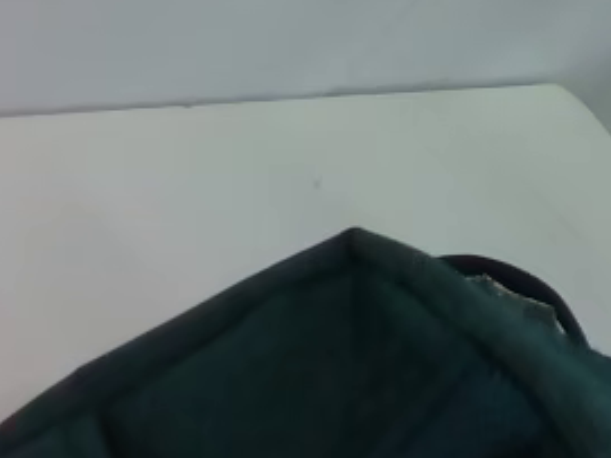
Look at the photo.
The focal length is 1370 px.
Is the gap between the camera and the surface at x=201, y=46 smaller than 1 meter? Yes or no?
Yes.

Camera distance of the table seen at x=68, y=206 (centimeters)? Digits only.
49.3

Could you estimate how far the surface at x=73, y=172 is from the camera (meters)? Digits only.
0.507

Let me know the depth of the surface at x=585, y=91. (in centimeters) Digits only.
91.7

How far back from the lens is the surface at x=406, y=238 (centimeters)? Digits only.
62.6

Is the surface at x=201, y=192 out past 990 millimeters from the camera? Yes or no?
No.

